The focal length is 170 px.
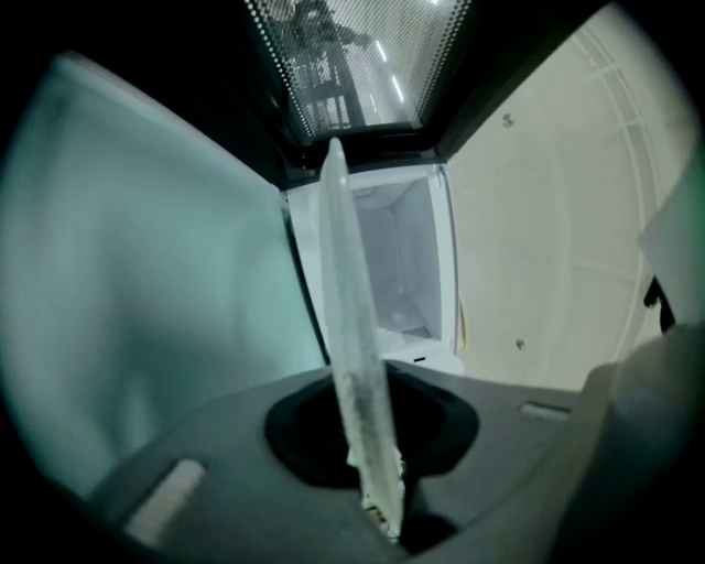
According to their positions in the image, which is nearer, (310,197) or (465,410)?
(465,410)

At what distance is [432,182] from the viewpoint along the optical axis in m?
0.225

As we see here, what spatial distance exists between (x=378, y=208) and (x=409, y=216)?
0.139 meters

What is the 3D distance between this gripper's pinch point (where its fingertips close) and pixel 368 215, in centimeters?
42.4

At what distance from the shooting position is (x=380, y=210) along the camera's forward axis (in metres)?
0.449

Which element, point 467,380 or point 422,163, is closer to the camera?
point 467,380

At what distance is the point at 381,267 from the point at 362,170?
30.5 cm

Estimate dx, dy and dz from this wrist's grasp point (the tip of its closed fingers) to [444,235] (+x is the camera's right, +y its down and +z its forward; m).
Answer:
(0.129, -0.128, 0.135)

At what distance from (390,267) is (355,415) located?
1.447ft

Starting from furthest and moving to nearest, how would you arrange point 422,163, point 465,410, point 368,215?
1. point 368,215
2. point 422,163
3. point 465,410

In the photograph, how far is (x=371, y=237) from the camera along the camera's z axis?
47.3 cm

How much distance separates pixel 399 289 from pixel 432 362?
24.1 cm

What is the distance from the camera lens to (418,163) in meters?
0.213

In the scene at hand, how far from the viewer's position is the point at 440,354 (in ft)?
0.958

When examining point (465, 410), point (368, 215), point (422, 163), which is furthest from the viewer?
point (368, 215)

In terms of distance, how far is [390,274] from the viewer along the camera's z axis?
1.625 ft

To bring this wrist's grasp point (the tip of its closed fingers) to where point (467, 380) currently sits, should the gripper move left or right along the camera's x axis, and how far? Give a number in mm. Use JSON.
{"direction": "right", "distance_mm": 38}

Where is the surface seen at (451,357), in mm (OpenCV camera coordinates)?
(182, 150, 287)

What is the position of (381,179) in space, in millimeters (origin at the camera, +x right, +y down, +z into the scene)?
(36, -163, 238)

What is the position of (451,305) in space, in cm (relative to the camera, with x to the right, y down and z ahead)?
(16.3, 4.3, 27.1)

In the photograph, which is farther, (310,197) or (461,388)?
(310,197)

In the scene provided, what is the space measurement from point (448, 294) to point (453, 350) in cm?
12.2

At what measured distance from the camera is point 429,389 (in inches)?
2.27

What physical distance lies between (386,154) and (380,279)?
35.3 centimetres

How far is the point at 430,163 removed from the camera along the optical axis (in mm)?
213

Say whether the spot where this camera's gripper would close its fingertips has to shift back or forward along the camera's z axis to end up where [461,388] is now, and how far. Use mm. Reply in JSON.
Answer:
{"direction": "back", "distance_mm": 57}

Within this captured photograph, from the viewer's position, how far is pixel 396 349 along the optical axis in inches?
11.94
